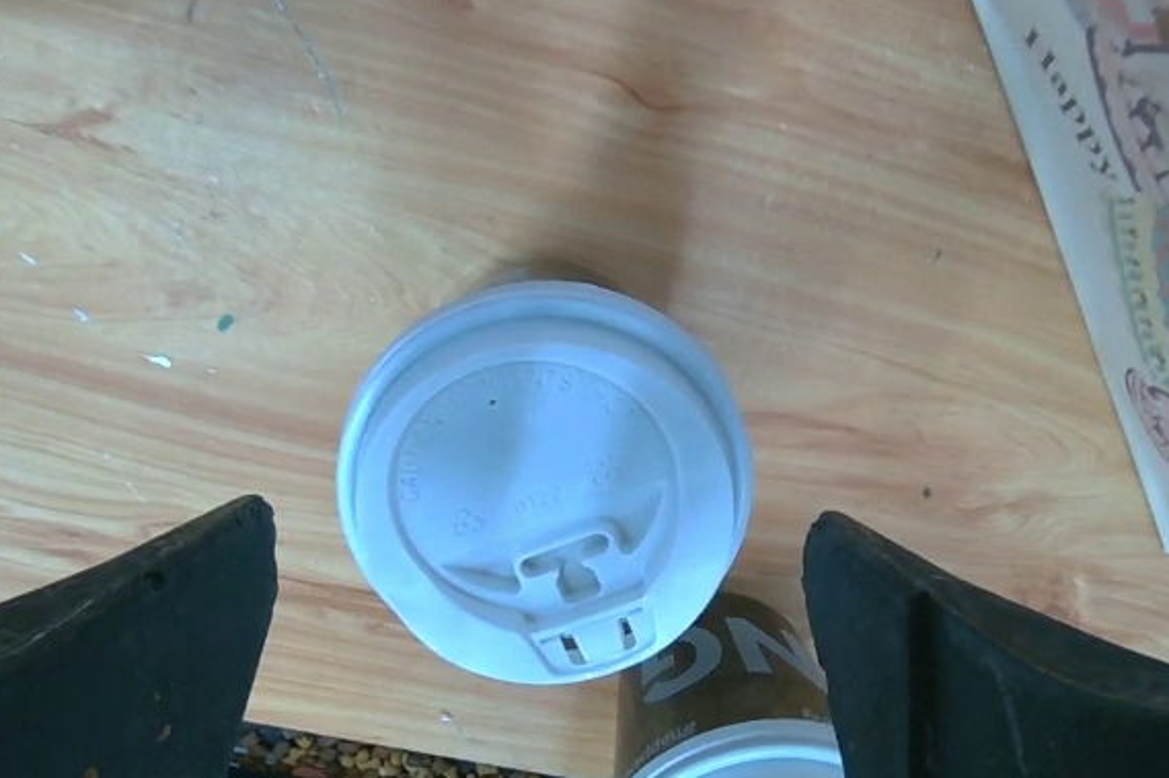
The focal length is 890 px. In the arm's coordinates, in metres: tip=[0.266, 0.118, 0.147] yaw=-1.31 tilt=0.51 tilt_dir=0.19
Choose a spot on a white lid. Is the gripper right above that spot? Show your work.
White lid: pixel (541, 446)
Going straight down, the gripper lands at: (538, 448)
Offset right in the image ≈ 0.000 m
Offset up in the image ≈ 0.000 m
Image right, in the arm's axes = (cos(yaw), sin(yaw)) = (cos(-1.31), sin(-1.31)) = (0.258, -0.966)
Image up, in the arm's axes = (-sin(yaw), cos(yaw)) = (0.966, 0.258)
Move = offset right × image right + offset up × image up = 0.000 × (0.258, -0.966) + 0.000 × (0.966, 0.258) = (0.000, 0.000) m
Target = tip + move = (0.266, 0.118) + (0.000, 0.000) = (0.266, 0.118) m
Distance to move = √(0.000² + 0.000²) = 0.000 m
Lined up (within 0.02 m)? 0.000 < 0.02, so yes
